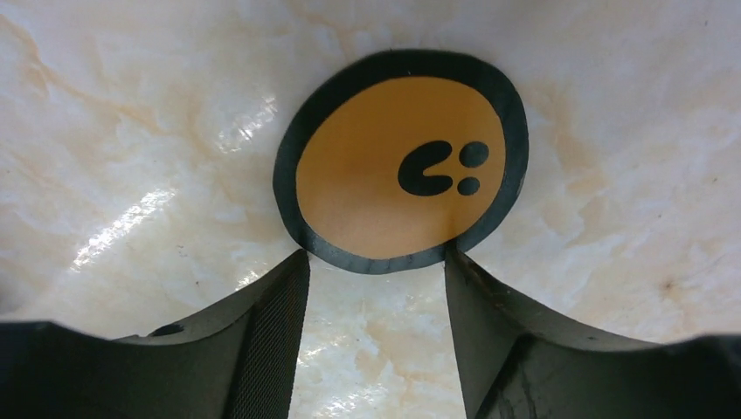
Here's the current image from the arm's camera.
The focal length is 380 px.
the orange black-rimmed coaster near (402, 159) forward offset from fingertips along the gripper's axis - 0.5 inches
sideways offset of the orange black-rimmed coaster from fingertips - right: 0.3 inches
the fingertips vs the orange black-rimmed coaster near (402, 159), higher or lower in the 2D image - lower
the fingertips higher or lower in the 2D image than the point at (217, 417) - higher
